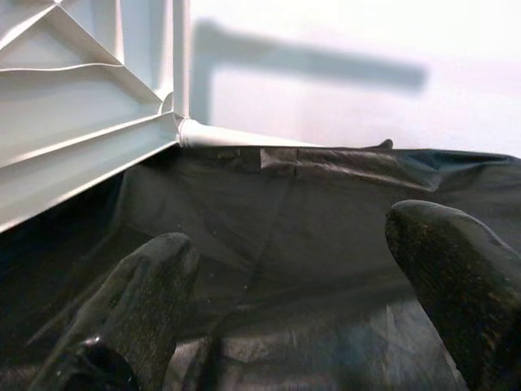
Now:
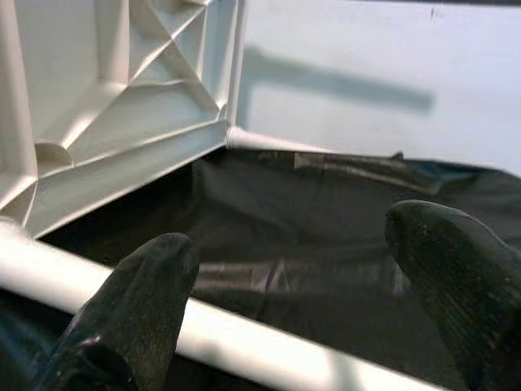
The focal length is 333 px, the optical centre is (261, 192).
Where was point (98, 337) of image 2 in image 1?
on the gripper
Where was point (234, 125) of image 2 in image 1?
[187, 119]
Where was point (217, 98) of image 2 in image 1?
[158, 86]
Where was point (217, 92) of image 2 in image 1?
[159, 78]
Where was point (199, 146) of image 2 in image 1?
[140, 147]
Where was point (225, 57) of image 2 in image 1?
[165, 32]
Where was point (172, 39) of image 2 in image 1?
[56, 4]
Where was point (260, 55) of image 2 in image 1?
[218, 32]
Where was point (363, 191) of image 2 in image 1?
[345, 195]
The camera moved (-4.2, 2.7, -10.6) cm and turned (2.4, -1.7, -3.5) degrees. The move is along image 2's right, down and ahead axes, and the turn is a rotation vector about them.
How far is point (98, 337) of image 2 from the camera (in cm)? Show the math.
Match in image 1: it moves with the camera, so can't triangulate
Depth ≈ 5.8 cm
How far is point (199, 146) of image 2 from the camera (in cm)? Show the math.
Match in image 1: (140, 147)
Lens distortion: small
With the camera's turn undone = (140, 147) rotated by (-2.4, 1.7, 3.5) degrees = (154, 155)
Disparity in x = 154 - 199 = -45 px
Pixels from centre = 154 - 261 = -107 px
Depth = (focal length · move right - pixels from centre · move ahead) / disparity = (333 · (-4.2) - (-107) · (-10.6)) / (-45) = (-1398.6 - 1134.2) / (-45) = -2532.8 / (-45) = 56.3 cm
